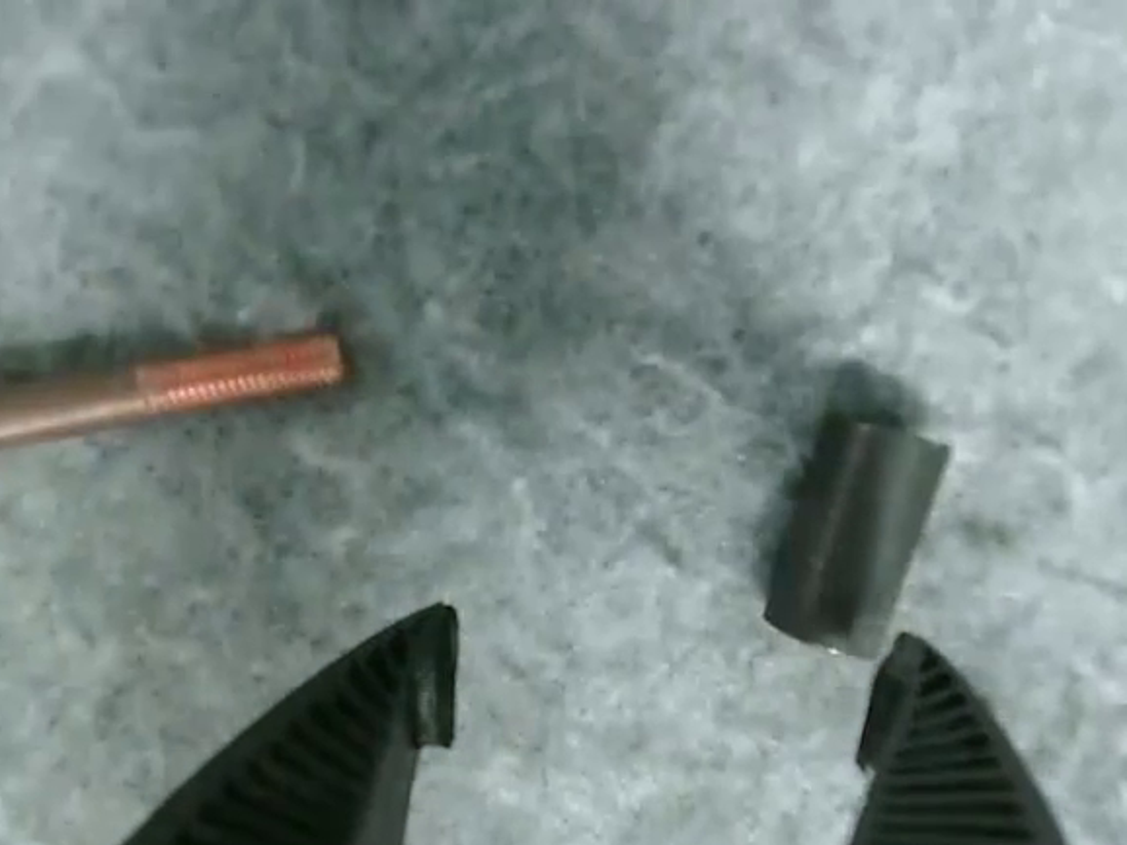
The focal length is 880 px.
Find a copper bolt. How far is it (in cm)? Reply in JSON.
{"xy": [94, 404], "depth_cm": 13.7}
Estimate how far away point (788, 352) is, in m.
0.139
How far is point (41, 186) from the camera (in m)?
0.138
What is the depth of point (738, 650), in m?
0.145
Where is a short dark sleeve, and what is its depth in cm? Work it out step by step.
Position in the image: (856, 527)
Edge pixels: (790, 508), (913, 552)
Size in the image = √((913 − 790)² + (552 − 508)²) = 131 px
True size ≈ 1.9 cm
Depth = focal length × true size ÷ size in the image = 880 × 1.9 ÷ 131 = 12.8 cm
